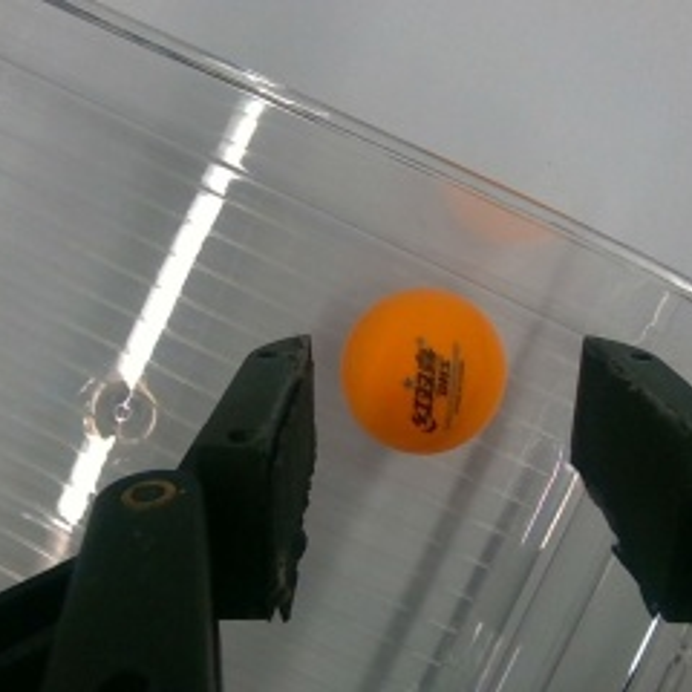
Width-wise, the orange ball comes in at 36mm.
